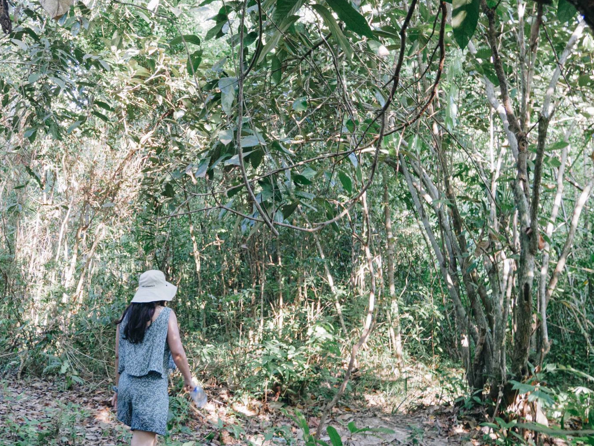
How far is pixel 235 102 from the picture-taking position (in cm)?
271

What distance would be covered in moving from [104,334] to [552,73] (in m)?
4.61

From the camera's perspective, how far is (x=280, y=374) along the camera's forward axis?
500cm

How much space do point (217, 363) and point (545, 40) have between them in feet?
12.4

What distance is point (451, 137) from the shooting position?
11.5ft

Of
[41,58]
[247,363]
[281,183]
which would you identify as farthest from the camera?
[247,363]

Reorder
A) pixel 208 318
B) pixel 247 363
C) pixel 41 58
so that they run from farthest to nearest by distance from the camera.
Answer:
pixel 208 318
pixel 247 363
pixel 41 58

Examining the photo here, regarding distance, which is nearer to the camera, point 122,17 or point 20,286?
point 122,17

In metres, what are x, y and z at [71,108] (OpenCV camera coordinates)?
(-2.75, -1.39, 6.28)

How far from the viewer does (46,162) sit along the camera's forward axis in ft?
18.5

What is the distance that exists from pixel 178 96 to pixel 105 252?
6.90 feet

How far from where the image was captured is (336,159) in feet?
7.83

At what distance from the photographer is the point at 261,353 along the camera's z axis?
4.92 m

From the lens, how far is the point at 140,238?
5658mm

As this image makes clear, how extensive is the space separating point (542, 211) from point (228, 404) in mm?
3200

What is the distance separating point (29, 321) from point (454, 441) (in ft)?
13.3

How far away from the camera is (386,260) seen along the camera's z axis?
6280 millimetres

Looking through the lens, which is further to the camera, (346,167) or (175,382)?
(175,382)

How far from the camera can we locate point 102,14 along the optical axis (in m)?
3.18

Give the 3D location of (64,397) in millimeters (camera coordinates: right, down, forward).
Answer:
(-2021, 1522, 4534)

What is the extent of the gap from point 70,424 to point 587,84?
4.08 meters

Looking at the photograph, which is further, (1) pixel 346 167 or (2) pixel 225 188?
(1) pixel 346 167

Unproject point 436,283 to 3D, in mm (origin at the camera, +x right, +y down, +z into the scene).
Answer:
(1592, 691, 6412)
